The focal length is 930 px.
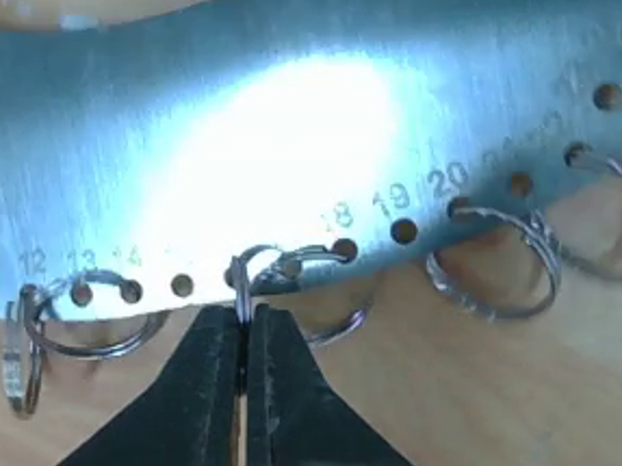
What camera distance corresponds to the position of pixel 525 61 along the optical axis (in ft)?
0.486

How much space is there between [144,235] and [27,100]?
0.104 ft

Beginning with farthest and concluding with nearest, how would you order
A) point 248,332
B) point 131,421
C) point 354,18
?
point 354,18
point 248,332
point 131,421

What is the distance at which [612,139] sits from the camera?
0.489 ft

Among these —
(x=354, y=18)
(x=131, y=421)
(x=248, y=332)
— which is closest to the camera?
(x=131, y=421)

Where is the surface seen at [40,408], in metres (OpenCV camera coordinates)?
(-0.053, 0.034, 0.178)

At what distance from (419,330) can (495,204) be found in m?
0.026

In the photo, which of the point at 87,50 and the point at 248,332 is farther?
the point at 87,50

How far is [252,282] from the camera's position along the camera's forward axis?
0.160 metres

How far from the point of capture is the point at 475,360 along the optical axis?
0.163 m

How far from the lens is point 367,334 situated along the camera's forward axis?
16.5 cm

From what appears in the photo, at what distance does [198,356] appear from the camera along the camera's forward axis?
0.385ft

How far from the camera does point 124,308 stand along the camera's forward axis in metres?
0.165

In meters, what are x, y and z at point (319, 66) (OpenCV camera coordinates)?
(0.001, -0.027, 0.153)

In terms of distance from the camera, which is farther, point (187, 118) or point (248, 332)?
point (187, 118)

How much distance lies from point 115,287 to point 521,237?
0.070 m

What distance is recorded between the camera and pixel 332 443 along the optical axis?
90 mm

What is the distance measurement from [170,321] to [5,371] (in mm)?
35

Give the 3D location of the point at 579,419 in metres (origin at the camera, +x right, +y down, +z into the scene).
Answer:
(0.045, 0.032, 0.162)

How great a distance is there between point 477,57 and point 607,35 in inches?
0.77

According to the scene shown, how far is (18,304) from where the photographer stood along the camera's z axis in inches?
6.58

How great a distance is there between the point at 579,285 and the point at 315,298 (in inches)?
1.74

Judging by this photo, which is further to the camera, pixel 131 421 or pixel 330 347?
pixel 330 347
